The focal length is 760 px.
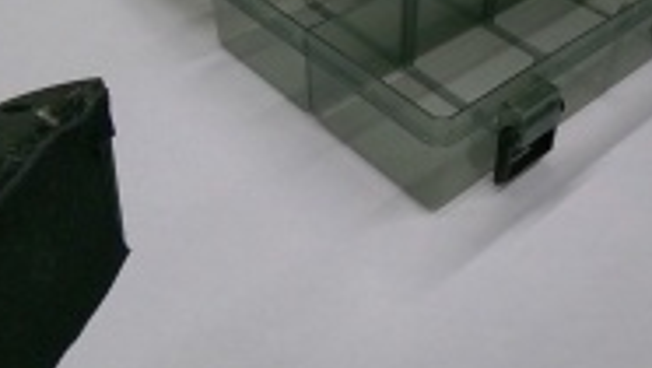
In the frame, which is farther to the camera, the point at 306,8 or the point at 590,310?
the point at 306,8

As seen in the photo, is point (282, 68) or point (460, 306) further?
point (282, 68)

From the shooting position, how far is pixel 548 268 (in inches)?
9.09

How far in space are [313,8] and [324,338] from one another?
165mm

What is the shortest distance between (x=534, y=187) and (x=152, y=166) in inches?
5.15

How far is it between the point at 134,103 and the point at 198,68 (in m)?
0.03

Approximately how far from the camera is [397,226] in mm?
245

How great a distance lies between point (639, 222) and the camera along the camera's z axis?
0.24 metres

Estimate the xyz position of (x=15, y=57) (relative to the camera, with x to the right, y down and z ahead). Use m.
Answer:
(-0.122, -0.051, 0.312)

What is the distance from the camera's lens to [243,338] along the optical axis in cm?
21.8

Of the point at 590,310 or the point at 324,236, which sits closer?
the point at 590,310

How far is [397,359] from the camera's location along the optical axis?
211 millimetres

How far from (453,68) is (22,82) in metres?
0.17

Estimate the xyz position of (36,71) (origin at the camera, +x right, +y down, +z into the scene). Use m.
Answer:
(-0.112, -0.044, 0.305)

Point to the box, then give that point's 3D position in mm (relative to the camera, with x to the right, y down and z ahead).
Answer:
(457,22), at (55, -67, 308)

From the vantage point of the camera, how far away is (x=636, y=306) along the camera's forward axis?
21.9 cm

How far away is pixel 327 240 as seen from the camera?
0.793 feet

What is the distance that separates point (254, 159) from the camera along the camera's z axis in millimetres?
268
